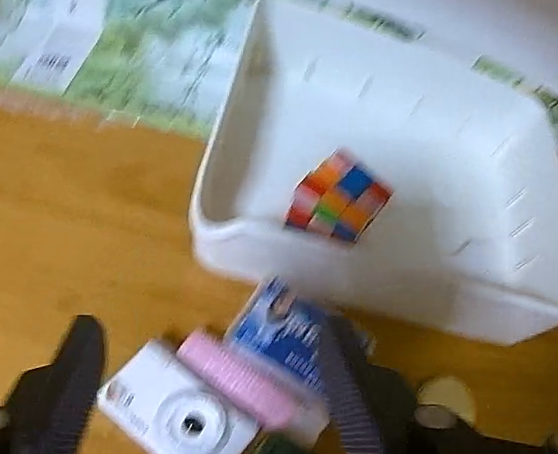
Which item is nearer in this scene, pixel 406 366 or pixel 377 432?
pixel 377 432

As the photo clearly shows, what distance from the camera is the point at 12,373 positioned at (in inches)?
10.23

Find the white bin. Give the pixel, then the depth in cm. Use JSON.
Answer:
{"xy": [392, 291], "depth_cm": 31.4}

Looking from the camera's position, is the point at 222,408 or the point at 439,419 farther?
the point at 222,408

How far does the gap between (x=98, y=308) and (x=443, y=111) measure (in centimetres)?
38.1

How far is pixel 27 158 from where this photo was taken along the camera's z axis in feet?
1.12

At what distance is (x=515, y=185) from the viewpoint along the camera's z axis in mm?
450

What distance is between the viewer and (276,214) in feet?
1.24

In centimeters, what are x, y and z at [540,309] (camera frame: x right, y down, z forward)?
(19.0, 6.0, 30.2)

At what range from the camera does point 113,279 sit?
31.5cm

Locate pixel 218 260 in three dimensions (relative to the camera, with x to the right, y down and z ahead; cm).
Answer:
(-4.0, 2.3, 31.7)

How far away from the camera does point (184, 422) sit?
259 millimetres

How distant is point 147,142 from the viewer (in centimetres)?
38.3

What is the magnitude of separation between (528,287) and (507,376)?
0.08 m

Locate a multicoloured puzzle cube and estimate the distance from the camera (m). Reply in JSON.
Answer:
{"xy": [336, 198], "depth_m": 0.332}

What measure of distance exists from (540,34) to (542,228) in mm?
181

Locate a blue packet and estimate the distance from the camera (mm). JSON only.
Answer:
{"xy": [284, 330], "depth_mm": 295}

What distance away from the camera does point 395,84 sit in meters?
0.45

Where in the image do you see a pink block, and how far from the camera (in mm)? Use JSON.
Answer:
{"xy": [237, 376], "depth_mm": 281}

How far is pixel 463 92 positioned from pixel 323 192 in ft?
0.73

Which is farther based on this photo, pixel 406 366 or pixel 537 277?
pixel 537 277
